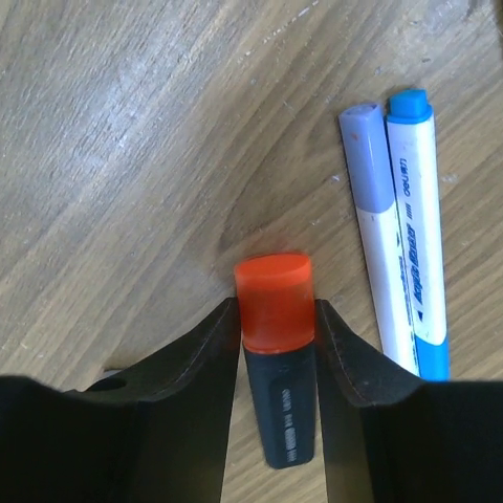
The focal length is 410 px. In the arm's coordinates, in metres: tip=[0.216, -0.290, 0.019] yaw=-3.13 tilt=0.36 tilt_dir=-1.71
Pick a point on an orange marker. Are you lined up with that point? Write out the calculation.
Orange marker: at (274, 283)
Going straight down, the gripper lands at: (276, 308)
Offset right in the picture ≈ 0.000 m
Offset up in the picture ≈ 0.017 m
Picture right, in the arm's axes = (cos(yaw), sin(yaw)) = (cos(-3.13), sin(-3.13)) = (-1.000, -0.012)
Picture up, in the arm's axes = (-sin(yaw), cos(yaw)) = (0.012, -1.000)
Move = offset right · picture right + offset up · picture up = 0.000 · (-1.000, -0.012) + 0.017 · (0.012, -1.000) = (0.000, -0.017) m
Target = tip + move = (0.216, -0.290) + (0.000, -0.017) = (0.216, -0.307) m
Distance to move = √(0.000² + (-0.017)²) = 0.017 m
Lined up (within 0.02 m)? 0.017 < 0.02, so yes
